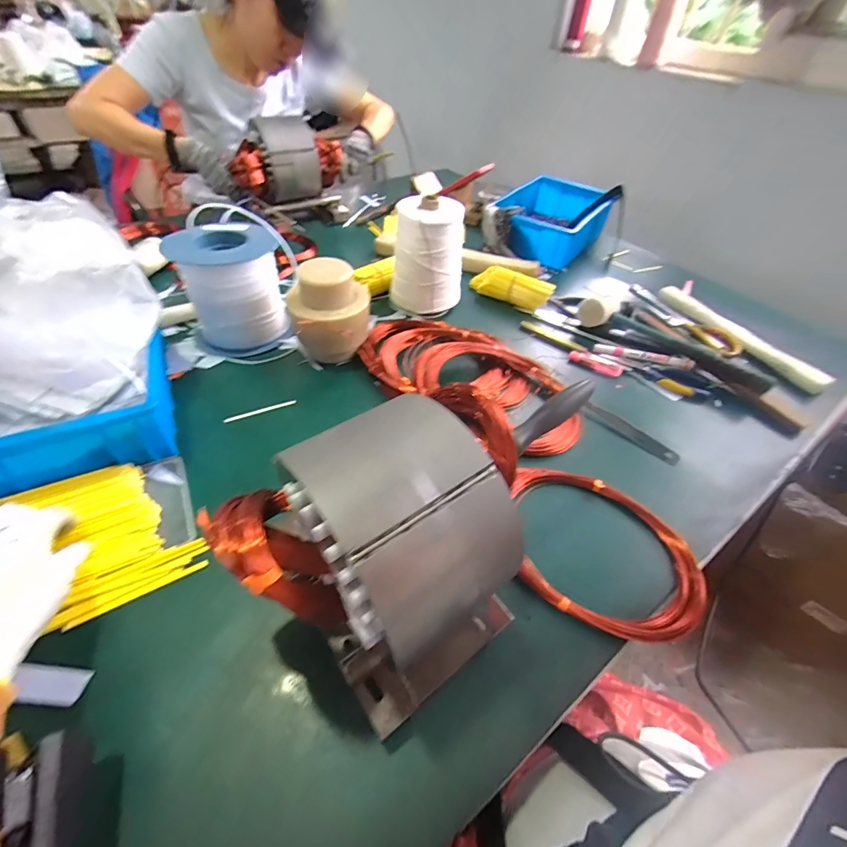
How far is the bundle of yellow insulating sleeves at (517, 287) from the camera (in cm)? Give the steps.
Edge pixels: (475, 275), (546, 302)
True size parallel to the image plane ≈ 13.6 cm
Size in the image = √((546 − 475)² + (302 − 275)²) = 76 px
Focal length ≈ 400 px
Distance = focal length × true size ÷ size in the image = 400 × 13.6 ÷ 76 = 71.6 cm
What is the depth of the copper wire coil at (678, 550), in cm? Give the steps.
Edge pixels: (512, 494), (707, 588)
True size parallel to the image plane ≈ 21.8 cm
Size in the image = √((707 − 512)² + (588 − 494)²) = 216 px
Distance = focal length × true size ÷ size in the image = 400 × 21.8 ÷ 216 = 40.4 cm
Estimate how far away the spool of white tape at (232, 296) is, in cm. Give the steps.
Edge pixels: (231, 222), (231, 352)
True size parallel to the image plane ≈ 18.9 cm
Size in the image = 352 − 222 = 130 px
Distance = focal length × true size ÷ size in the image = 400 × 18.9 ÷ 130 = 58.2 cm
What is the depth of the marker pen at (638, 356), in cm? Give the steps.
Edge pixels: (592, 348), (695, 366)
True size parallel to the image plane ≈ 16.2 cm
Size in the image = √((695 − 592)² + (366 − 348)²) = 105 px
Distance = focal length × true size ÷ size in the image = 400 × 16.2 ÷ 105 = 61.7 cm
